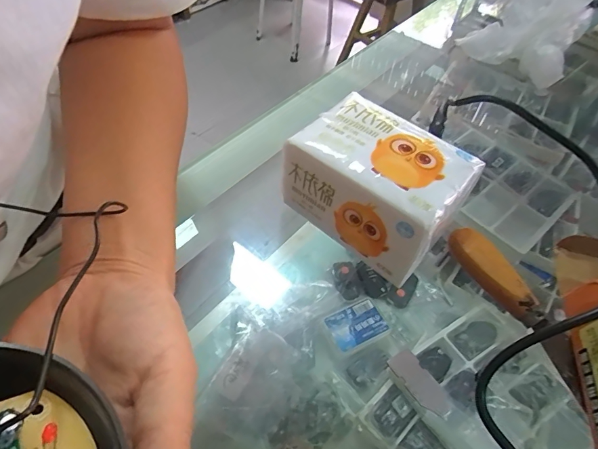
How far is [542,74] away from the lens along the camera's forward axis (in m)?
0.457

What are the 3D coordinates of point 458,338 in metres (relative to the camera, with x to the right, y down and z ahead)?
(0.216, 0.155, 0.541)

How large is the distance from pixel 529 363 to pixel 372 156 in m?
0.413

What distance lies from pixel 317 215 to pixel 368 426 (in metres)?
0.314

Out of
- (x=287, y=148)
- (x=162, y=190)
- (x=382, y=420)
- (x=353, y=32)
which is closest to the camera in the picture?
(x=162, y=190)

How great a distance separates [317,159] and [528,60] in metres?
0.353

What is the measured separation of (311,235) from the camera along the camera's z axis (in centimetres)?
68.8

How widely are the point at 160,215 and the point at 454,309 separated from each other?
52.5 centimetres

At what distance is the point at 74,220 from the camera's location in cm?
19.0

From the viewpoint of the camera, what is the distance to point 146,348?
5.31 inches

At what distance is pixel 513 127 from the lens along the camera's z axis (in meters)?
0.679

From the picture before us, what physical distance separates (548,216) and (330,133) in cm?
45.3

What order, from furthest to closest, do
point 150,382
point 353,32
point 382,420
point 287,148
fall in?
point 353,32 → point 382,420 → point 287,148 → point 150,382

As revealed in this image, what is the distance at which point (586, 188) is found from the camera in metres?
0.674

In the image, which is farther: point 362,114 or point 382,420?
point 382,420

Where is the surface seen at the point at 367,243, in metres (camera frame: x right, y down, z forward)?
(0.048, 0.014, 0.279)

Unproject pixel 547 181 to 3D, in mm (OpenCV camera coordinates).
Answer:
(386, -67, 625)

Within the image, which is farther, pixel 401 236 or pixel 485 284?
pixel 485 284

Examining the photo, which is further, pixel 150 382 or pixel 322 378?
pixel 322 378

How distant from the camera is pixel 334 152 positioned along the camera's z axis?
0.268 meters

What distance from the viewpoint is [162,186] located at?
0.729 feet

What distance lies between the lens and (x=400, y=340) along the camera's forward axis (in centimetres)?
58.2

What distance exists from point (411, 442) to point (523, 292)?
0.914 feet
